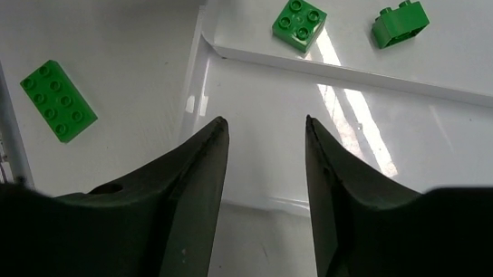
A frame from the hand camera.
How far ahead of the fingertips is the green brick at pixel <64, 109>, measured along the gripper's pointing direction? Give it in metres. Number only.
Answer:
0.084
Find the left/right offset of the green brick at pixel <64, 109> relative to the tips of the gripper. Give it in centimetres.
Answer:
left: 17.0
